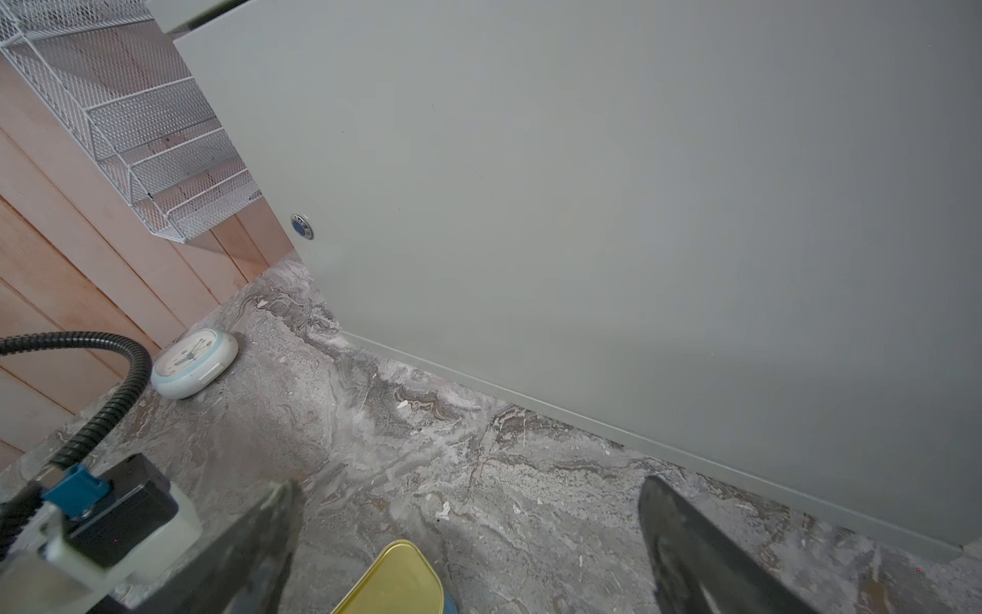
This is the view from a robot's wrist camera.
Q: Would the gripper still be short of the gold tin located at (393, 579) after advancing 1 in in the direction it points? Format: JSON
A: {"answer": true}
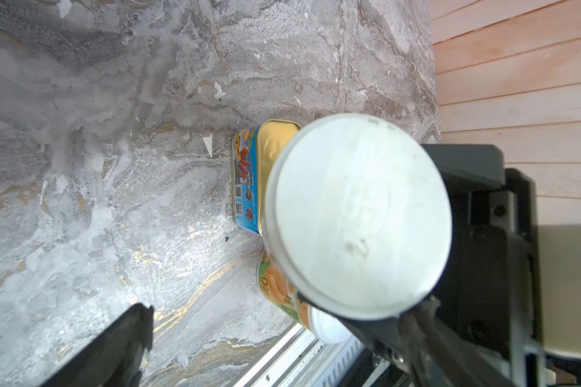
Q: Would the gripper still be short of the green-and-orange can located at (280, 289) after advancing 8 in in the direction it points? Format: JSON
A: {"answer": false}
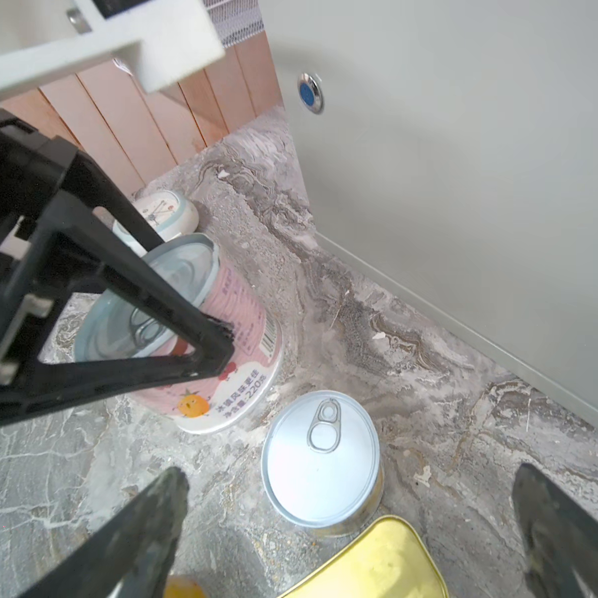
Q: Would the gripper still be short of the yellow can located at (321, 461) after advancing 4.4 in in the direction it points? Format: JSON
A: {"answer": false}
